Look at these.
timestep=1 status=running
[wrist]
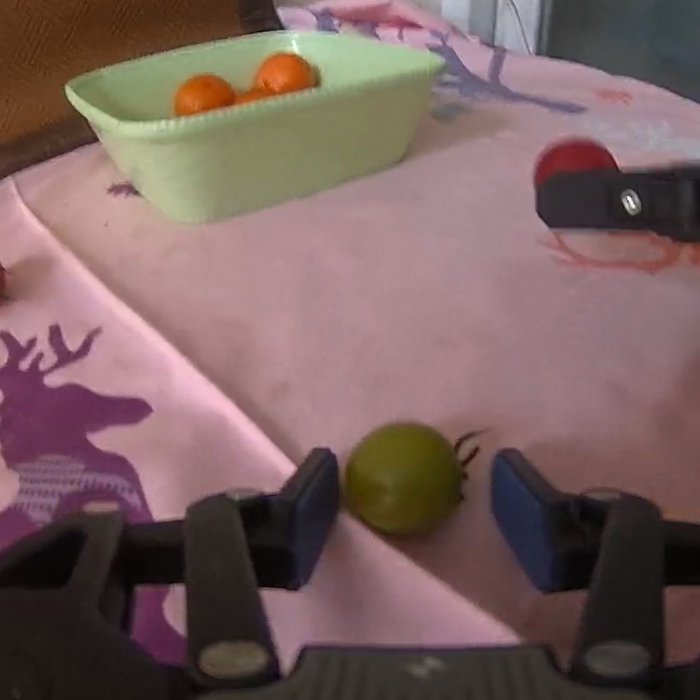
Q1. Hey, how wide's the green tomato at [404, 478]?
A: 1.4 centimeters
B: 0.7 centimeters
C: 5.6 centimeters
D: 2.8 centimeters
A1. D: 2.8 centimeters

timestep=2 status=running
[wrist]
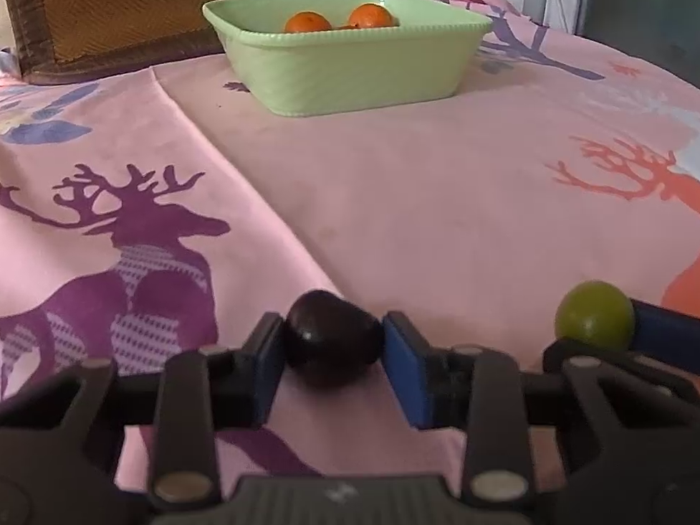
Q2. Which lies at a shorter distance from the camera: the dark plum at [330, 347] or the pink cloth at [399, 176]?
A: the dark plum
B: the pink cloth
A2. A: the dark plum

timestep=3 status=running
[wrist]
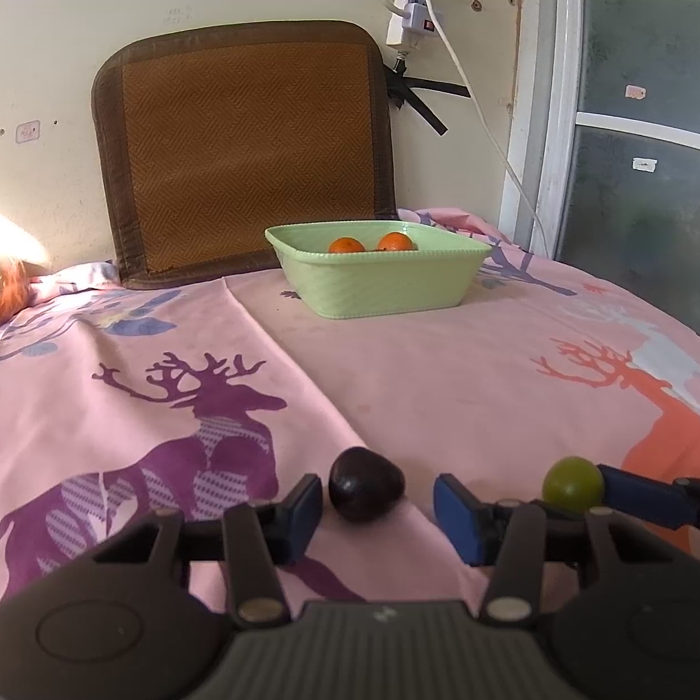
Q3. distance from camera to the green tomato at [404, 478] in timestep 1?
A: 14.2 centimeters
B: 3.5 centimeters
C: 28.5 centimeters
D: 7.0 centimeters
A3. A: 14.2 centimeters

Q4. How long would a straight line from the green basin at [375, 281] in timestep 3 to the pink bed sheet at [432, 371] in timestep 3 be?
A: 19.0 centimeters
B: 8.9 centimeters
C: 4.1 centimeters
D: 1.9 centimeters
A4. B: 8.9 centimeters

